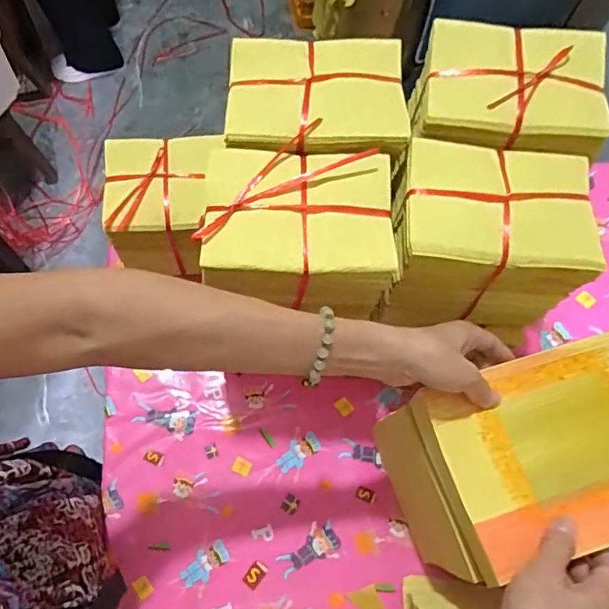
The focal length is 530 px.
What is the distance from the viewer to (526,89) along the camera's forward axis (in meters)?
0.514

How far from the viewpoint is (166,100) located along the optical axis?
167.7 cm

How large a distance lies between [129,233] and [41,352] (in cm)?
30.4

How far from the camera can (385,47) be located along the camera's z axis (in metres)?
0.516

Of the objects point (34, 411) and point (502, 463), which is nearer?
point (502, 463)

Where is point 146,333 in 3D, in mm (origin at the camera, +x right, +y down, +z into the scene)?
(-104, 19, 337)

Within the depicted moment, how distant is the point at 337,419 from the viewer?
660 millimetres

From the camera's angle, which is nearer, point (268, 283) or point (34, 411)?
point (268, 283)

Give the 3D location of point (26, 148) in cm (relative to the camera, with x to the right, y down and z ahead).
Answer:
(-81.9, -45.8, 151.1)

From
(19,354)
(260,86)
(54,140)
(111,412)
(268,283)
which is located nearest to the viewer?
(19,354)

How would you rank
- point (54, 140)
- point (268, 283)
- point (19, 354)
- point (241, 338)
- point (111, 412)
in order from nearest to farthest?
point (19, 354)
point (241, 338)
point (268, 283)
point (111, 412)
point (54, 140)

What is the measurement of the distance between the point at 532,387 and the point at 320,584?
322 mm

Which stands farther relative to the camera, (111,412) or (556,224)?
(111,412)

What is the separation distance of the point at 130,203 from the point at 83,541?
354 mm

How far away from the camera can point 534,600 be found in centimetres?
37.1

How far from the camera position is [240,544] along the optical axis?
59.3 centimetres

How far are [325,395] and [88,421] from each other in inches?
36.47

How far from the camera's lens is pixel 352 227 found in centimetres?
46.2

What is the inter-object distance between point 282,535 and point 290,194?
39.1cm

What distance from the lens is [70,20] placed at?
161.1 centimetres

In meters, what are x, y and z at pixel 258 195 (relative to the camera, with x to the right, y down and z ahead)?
(-0.041, -0.092, 0.453)

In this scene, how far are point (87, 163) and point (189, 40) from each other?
22.77 inches

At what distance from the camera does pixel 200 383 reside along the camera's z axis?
2.158 ft
